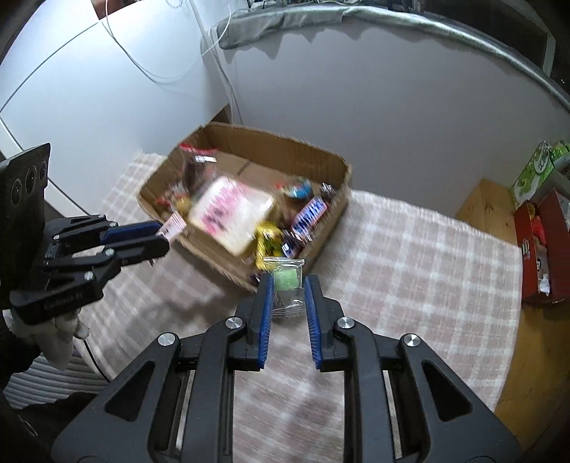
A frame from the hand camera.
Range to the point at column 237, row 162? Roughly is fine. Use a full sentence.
The depth of the point at column 237, row 162 is 33 cm.
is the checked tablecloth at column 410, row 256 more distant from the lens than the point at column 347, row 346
Yes
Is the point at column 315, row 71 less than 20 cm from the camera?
No
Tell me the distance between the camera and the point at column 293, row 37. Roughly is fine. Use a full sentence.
The point at column 293, row 37 lies at roughly 44 cm from the camera.
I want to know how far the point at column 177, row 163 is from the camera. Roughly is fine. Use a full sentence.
In this image, the depth of the point at column 177, row 163 is roughly 31 cm.
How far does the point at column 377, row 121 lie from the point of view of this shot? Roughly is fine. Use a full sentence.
The point at column 377, row 121 appears at a camera distance of 58 cm.
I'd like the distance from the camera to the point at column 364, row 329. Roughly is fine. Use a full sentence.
Seen from the camera, the point at column 364, row 329 lies at a depth of 7 cm.
